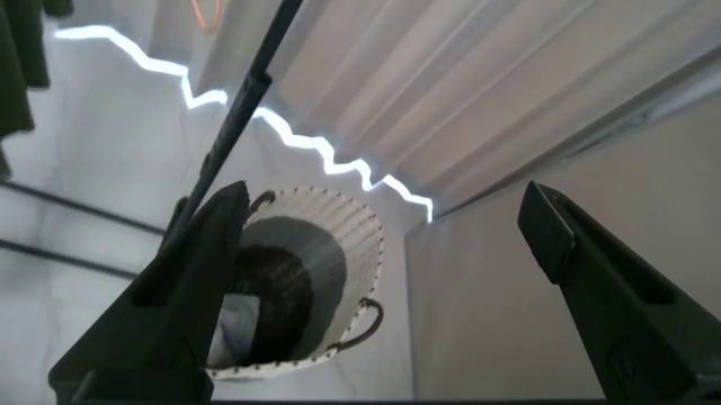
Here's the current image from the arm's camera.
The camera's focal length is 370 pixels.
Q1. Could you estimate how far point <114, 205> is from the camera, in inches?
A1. About 39.1 inches.

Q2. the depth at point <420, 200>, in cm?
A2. About 174.5 centimeters.

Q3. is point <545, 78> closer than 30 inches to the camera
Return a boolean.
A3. False

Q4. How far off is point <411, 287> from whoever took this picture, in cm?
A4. About 145.5 centimeters.

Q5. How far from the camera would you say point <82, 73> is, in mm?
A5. About 1118 millimeters.

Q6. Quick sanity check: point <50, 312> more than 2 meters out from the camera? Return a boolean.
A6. False

